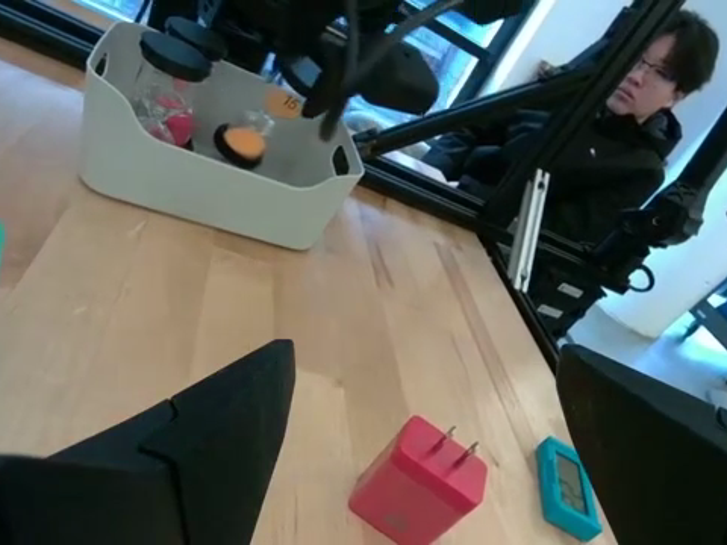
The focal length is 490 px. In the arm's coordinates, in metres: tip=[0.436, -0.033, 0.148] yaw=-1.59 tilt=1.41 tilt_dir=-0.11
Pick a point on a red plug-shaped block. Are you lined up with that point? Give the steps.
Red plug-shaped block: at (418, 483)
Where the gripper would land if lowered straight down: below the picture
Gap right in the picture ≈ 0.068 m
Gap up in the picture ≈ 0.062 m
Picture right, in the arm's axes = (cos(yaw), sin(yaw)) = (cos(-1.59), sin(-1.59)) = (-0.019, -1.000)
Picture up, in the arm's axes = (-sin(yaw), cos(yaw)) = (1.000, -0.019)
Move = gap right * picture right + gap up * picture up = 0.068 * (-0.019, -1.000) + 0.062 * (1.000, -0.019) = (0.061, -0.069) m
Goal = tip + move = (0.436, -0.033) + (0.061, -0.069) = (0.497, -0.102) m
Distance to move = sqrt(0.061^2 + (-0.069)^2) = 0.092 m
Lined up (within 0.02 m)? 0.092 >= 0.02, so no
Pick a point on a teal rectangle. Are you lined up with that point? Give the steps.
Teal rectangle: at (567, 488)
Where the gripper would land if lowered straight down: below the picture
Gap right in the picture ≈ 0.208 m
Gap up in the picture ≈ 0.127 m
Picture right, in the arm's axes = (cos(yaw), sin(yaw)) = (cos(-1.59), sin(-1.59)) = (-0.019, -1.000)
Picture up, in the arm's axes = (-sin(yaw), cos(yaw)) = (1.000, -0.019)
Move = gap right * picture right + gap up * picture up = 0.208 * (-0.019, -1.000) + 0.127 * (1.000, -0.019) = (0.123, -0.210) m
Goal = tip + move = (0.436, -0.033) + (0.123, -0.210) = (0.559, -0.243) m
Distance to move = sqrt(0.123^2 + (-0.210)^2) = 0.243 m
Lined up (within 0.02 m)? 0.243 >= 0.02, so no
